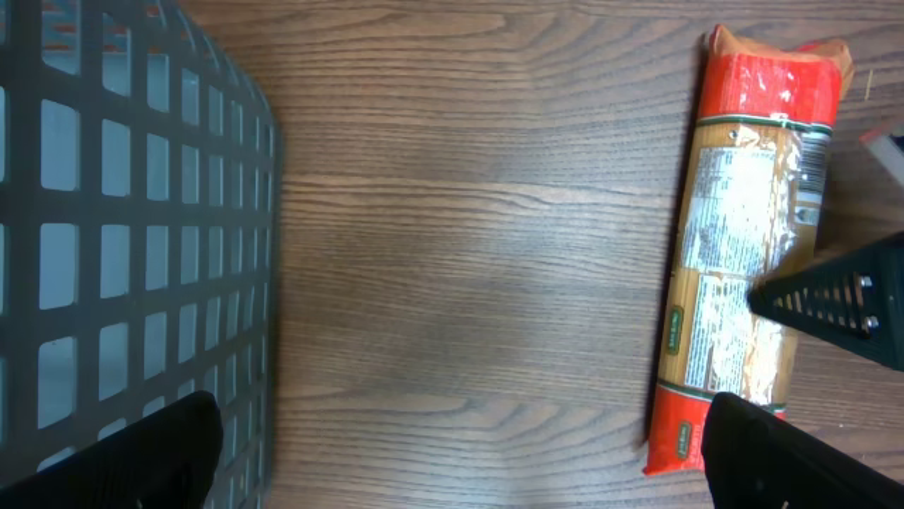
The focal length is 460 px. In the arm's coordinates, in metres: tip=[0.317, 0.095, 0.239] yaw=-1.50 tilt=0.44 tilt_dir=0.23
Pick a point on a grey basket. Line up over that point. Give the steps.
Grey basket: pixel (143, 147)
Spot straight below the gripper: (478, 295)
Offset right in the picture ≈ -0.139 m
Offset up in the picture ≈ 0.077 m
Picture right, in the arm's axes = (cos(yaw), sin(yaw)) = (cos(-1.50), sin(-1.50)) = (0.071, -0.997)
Picture up, in the arm's axes = (-sin(yaw), cos(yaw)) = (0.997, 0.071)
Move = offset right × picture right + offset up × picture up = -0.139 × (0.071, -0.997) + 0.077 × (0.997, 0.071) = (0.067, 0.144) m
Target = tip + move = (0.317, 0.095) + (0.067, 0.144) = (0.384, 0.239) m
Distance to move = √(0.067² + 0.144²) = 0.159 m
Already lined up (within 0.02 m)? 0.159 ≥ 0.02, so no
